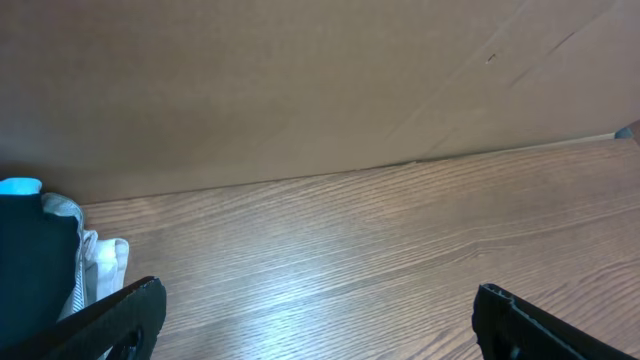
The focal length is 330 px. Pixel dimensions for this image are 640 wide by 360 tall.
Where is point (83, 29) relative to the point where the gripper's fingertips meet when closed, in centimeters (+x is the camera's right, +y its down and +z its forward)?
(-13.1, -11.8, 8.3)

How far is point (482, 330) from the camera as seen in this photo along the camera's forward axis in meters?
0.090

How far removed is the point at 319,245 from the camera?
17.61 inches

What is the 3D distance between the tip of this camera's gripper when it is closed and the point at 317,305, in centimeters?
33.8

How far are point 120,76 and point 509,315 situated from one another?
24.9 centimetres

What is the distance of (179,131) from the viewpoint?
0.292 meters

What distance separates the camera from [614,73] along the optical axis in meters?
0.475

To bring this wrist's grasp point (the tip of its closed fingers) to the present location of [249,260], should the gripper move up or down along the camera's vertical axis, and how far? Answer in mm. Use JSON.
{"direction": "down", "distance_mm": 67}

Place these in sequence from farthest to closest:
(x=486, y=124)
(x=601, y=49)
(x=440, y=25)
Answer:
(x=486, y=124) → (x=601, y=49) → (x=440, y=25)

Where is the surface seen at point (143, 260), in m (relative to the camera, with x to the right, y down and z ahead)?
(-0.206, 0.092, 0.374)

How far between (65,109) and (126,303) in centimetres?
21.8

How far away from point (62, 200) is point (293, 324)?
0.285 m

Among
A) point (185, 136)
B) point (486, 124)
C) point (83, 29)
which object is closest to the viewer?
point (83, 29)

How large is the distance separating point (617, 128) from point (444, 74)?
77.6cm

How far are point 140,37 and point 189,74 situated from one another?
42 mm

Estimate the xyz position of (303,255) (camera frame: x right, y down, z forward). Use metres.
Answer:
(-0.024, 0.099, 0.434)

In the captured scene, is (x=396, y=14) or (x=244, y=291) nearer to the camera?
(x=396, y=14)

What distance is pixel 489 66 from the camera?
345 millimetres

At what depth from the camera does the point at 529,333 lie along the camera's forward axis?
71 mm

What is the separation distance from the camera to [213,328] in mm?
364

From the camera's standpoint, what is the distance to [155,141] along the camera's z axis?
29.4 cm

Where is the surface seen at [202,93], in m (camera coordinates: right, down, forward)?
(-0.093, -0.069, 0.254)

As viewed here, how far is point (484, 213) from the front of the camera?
1.850 ft

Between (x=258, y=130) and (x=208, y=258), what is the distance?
178 millimetres

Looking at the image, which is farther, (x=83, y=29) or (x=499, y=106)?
(x=499, y=106)

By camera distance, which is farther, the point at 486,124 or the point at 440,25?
the point at 486,124

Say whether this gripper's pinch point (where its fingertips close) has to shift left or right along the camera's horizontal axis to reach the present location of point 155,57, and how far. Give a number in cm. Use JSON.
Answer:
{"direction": "left", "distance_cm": 10.7}
